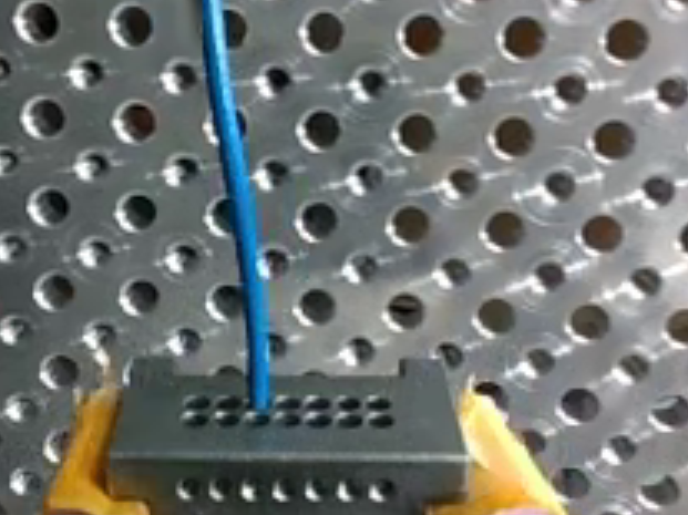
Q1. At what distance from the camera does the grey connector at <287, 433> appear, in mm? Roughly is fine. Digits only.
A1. 116

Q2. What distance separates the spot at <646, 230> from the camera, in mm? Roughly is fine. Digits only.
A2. 219

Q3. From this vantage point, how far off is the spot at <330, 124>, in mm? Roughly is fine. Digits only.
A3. 217

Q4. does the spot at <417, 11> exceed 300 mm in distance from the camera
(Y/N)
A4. N

